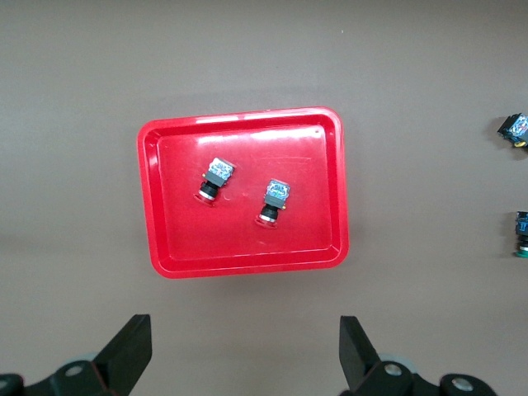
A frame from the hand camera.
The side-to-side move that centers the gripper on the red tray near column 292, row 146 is 5 cm to the right.
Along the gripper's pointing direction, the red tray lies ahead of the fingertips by 39 cm.
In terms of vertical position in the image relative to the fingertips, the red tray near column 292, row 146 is further up.
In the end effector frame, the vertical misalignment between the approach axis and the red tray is 12 cm up.
